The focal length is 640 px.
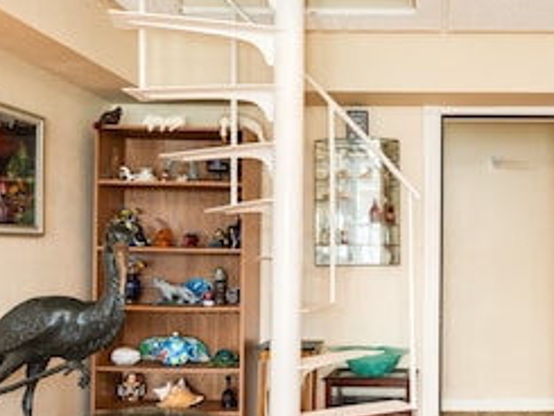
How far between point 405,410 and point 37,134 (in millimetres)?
2233

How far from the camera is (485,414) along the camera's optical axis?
15.9 feet

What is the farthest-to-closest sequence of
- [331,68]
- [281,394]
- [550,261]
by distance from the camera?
[550,261]
[331,68]
[281,394]

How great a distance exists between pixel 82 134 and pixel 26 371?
4.58 feet

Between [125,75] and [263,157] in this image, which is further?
[125,75]

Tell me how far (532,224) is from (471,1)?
2.59 meters

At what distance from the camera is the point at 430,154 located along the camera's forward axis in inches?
153

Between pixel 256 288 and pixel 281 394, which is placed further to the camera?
pixel 256 288

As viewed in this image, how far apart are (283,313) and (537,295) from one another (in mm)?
3162

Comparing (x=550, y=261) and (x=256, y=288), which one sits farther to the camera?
(x=550, y=261)

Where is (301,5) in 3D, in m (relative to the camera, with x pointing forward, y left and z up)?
(2.82, -0.13, 0.84)

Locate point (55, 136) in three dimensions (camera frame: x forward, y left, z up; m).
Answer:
(3.76, 1.08, 0.35)

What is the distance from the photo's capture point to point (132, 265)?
3.96m

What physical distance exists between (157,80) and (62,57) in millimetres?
608

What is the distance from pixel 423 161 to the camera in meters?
3.91

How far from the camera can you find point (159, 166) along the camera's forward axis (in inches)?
160

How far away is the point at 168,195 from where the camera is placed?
4088mm

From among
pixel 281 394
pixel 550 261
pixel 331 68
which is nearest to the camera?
pixel 281 394

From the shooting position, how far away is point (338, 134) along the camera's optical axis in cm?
398

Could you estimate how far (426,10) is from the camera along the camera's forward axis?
326cm

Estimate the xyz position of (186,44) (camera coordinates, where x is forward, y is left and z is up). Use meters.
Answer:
(3.98, 0.46, 0.92)

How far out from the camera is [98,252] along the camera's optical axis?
12.7ft

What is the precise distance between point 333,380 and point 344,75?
1.72 m
